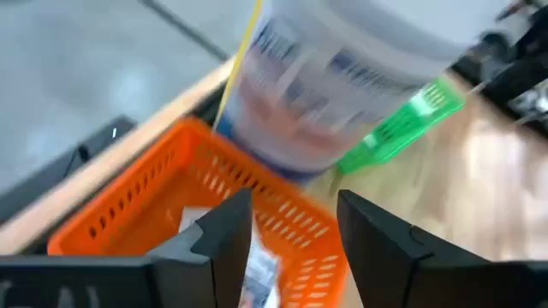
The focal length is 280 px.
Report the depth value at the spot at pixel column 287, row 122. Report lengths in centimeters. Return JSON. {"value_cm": 16.1}
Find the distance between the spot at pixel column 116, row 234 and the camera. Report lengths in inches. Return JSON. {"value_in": 6.9}
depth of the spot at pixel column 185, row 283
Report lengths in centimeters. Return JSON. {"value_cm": 4.0}
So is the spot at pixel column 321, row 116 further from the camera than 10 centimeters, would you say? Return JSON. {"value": true}
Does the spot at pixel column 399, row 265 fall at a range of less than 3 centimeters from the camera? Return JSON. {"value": false}
